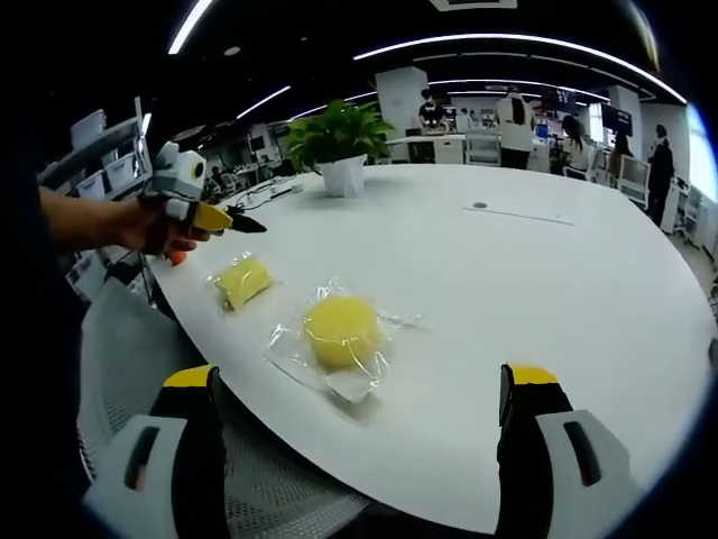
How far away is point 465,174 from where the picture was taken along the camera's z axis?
2.834 feet

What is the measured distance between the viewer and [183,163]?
0.226 m

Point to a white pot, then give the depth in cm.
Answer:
(343, 179), 74.1 cm

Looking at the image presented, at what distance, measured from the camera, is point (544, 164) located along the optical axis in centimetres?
210.0

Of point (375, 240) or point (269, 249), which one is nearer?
point (375, 240)

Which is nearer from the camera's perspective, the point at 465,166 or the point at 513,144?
the point at 465,166

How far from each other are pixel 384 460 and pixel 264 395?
140 millimetres

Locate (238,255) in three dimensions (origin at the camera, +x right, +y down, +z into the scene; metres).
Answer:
(-0.311, -0.025, 0.545)

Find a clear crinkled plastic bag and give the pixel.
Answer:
(339, 334)

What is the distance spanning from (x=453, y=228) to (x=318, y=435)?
431mm

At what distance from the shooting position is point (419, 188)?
29.90 inches

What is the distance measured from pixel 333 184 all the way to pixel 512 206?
21.96 inches

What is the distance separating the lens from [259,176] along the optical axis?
488.8cm

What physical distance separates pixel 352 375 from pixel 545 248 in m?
0.390

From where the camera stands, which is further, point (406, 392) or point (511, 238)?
point (511, 238)

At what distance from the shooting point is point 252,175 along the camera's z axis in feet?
16.203

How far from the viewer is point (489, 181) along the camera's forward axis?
0.739 meters

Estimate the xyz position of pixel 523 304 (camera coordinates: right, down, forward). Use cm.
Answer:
(20.6, 5.0, 24.5)

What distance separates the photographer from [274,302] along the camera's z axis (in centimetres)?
35.0
